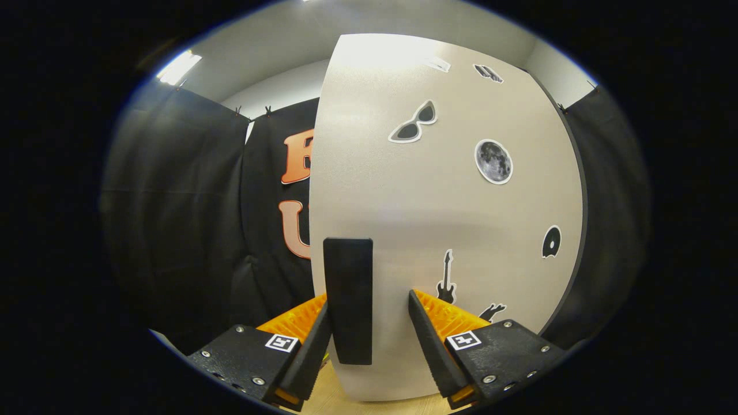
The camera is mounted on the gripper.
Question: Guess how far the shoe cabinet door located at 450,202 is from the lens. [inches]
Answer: 5.6in

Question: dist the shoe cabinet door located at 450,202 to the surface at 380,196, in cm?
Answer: 5.6cm

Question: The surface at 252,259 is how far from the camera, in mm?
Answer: 755mm

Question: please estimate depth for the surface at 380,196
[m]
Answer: 0.143m

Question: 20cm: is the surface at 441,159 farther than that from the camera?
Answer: no

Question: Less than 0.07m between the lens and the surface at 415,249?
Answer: no

